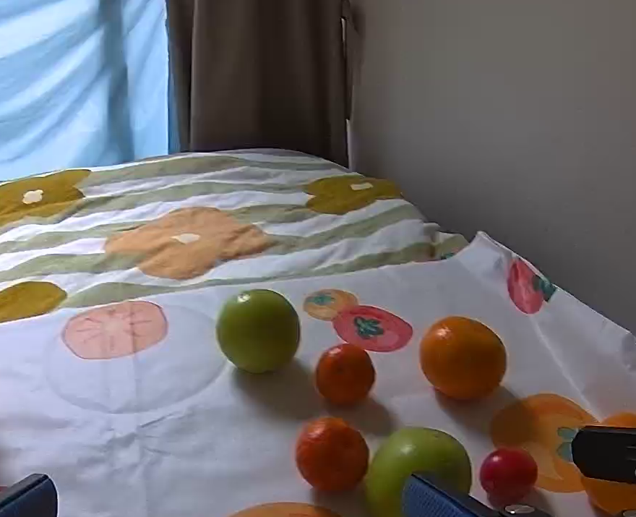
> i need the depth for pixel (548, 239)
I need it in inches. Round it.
39 inches
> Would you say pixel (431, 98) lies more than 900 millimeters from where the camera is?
Yes
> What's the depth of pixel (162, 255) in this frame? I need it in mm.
885 millimeters
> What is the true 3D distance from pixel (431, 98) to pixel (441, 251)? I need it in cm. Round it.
50 centimeters
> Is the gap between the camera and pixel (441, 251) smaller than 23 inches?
No
